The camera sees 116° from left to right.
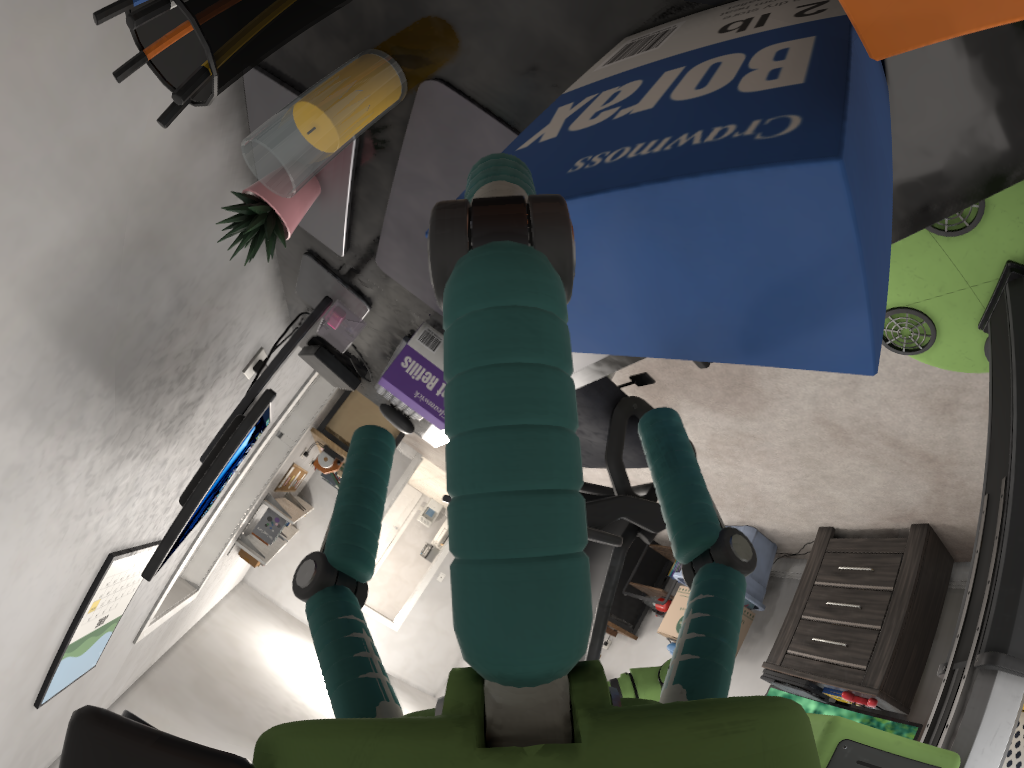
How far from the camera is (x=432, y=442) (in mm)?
1457

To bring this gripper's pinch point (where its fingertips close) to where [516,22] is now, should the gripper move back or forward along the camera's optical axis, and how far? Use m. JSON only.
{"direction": "forward", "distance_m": 0.119}

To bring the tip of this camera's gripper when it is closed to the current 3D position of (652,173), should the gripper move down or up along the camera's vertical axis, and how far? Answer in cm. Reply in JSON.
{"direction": "up", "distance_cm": 4.3}

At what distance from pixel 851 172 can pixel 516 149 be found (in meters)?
0.125

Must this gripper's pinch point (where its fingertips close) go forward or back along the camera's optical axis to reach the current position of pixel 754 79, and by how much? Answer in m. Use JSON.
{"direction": "back", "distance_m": 0.028}

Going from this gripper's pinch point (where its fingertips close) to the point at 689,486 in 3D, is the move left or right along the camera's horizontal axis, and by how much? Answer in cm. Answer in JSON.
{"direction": "right", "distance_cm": 4.6}

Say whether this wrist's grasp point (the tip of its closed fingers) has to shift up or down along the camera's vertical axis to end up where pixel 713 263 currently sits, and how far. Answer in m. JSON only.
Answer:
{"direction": "up", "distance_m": 0.025}

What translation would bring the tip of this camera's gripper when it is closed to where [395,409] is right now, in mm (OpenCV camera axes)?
(-315, 71, 1207)

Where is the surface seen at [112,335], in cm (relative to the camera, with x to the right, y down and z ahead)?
(-54.1, -6.6, 53.4)

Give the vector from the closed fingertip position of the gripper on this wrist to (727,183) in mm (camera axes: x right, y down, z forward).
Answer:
(42, -36, -46)

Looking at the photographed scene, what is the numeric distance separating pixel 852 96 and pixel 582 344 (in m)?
0.112

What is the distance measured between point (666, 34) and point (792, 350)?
0.171m

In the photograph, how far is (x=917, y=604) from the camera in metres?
1.465

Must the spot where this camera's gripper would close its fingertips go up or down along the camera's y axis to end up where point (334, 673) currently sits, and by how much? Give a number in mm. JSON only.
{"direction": "down", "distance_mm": 62}

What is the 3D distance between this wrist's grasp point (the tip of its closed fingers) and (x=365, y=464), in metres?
0.048

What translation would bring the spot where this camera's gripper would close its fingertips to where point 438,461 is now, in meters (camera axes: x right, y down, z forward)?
(-0.909, 0.961, 6.030)

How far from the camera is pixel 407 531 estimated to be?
10.257 meters

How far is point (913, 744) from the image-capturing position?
10.58 inches

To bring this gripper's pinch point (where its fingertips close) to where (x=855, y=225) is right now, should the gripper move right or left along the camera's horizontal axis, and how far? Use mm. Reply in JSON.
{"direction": "right", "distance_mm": 64}

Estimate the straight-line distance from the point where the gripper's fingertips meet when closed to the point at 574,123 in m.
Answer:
0.092
